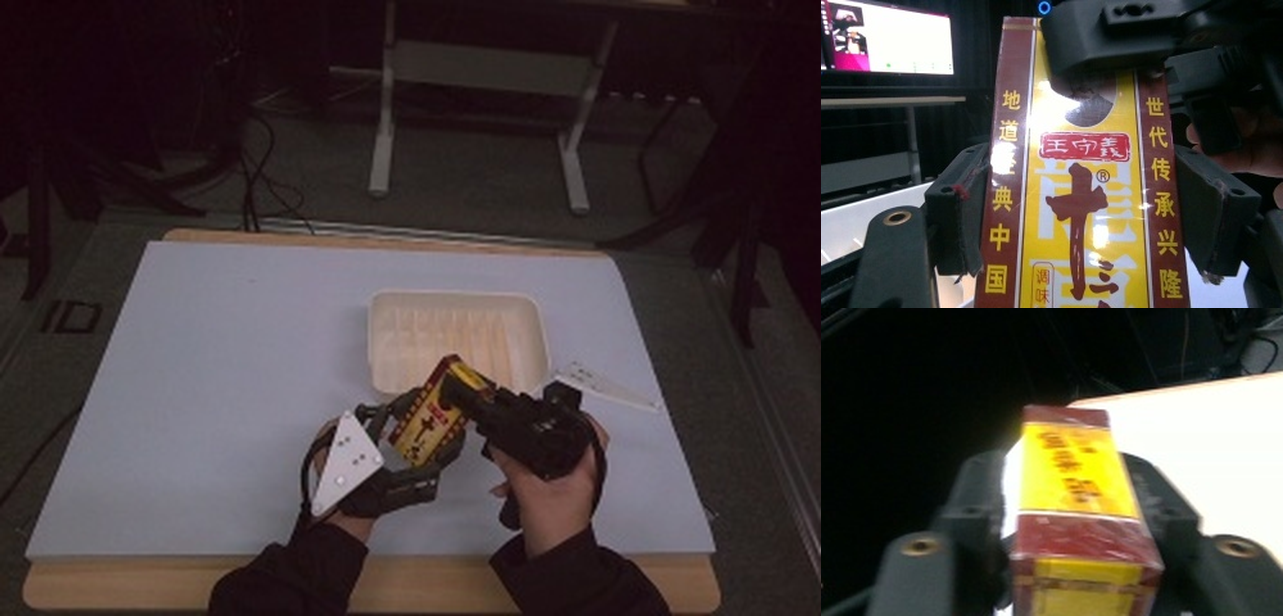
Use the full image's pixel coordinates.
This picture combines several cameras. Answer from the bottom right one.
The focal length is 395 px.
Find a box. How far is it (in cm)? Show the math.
Position in the image: (1080, 613)
Edge pixels: (1013, 545), (1155, 545)
Size in the image = 1155 - 1013 = 142 px
Actual size ≈ 2.5 cm
Distance from the camera = focal length · actual size / size in the image = 395 · 2.5 / 142 = 7.0 cm
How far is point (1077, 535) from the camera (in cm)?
6.7
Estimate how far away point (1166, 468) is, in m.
0.42
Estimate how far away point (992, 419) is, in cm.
141.1
